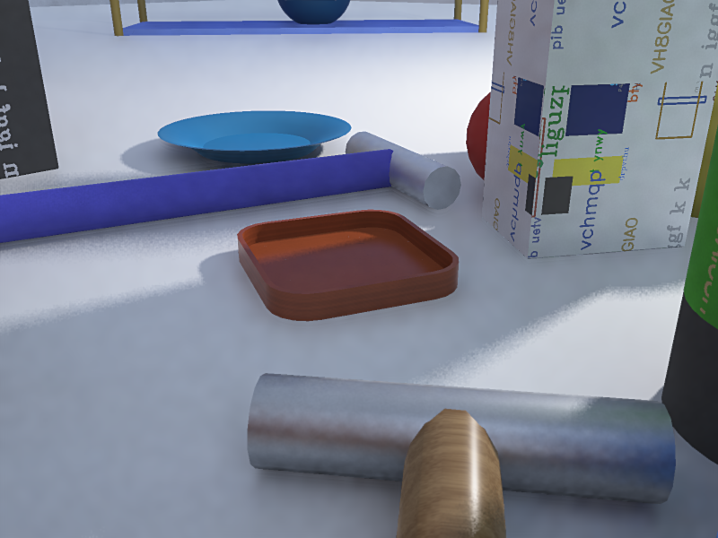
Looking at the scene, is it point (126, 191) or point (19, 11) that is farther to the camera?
point (19, 11)

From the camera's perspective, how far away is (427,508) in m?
0.15

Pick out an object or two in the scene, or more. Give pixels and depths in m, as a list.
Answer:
- tray (345,263): 0.329 m
- hammer (228,190): 0.395 m

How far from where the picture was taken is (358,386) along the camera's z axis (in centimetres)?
18.8

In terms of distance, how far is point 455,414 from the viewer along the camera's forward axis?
0.583 feet

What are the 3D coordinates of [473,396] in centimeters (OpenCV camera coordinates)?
(3.1, 3.5, 18.4)

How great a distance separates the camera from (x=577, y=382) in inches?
9.36

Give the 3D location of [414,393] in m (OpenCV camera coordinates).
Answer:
(0.015, 0.034, 0.185)

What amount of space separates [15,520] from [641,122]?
29.9 cm

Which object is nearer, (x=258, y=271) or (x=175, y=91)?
(x=258, y=271)

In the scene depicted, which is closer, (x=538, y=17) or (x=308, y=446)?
(x=308, y=446)

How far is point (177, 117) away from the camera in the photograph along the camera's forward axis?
68.3 centimetres

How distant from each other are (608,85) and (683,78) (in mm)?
38

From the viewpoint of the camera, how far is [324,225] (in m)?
0.37

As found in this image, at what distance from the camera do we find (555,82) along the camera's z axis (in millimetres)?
306

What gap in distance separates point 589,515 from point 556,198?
7.20 inches

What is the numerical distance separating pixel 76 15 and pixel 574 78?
2.49 m

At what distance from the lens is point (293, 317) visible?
280 millimetres
